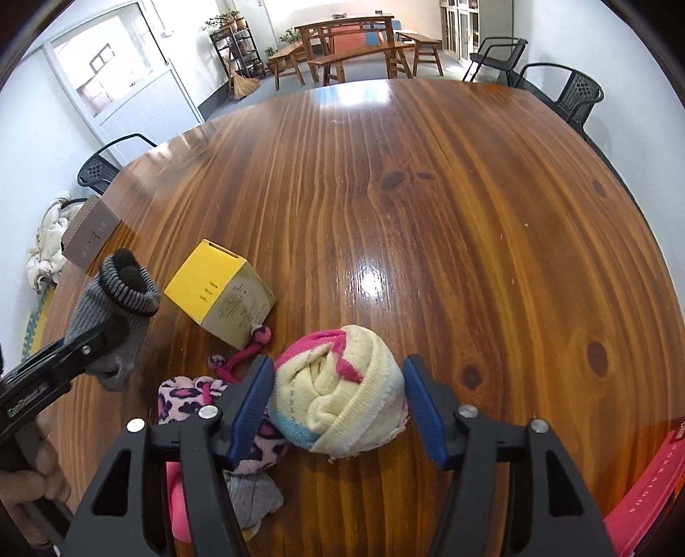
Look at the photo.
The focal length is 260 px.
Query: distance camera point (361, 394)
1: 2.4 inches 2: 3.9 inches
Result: 2
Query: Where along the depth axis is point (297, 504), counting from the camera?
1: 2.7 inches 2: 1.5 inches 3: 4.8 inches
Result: 3
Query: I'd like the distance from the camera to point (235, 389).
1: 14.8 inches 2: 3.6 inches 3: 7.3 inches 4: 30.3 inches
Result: 2
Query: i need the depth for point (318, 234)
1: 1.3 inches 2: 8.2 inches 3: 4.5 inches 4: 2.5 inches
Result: 2
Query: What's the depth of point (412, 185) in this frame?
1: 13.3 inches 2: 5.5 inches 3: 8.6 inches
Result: 3
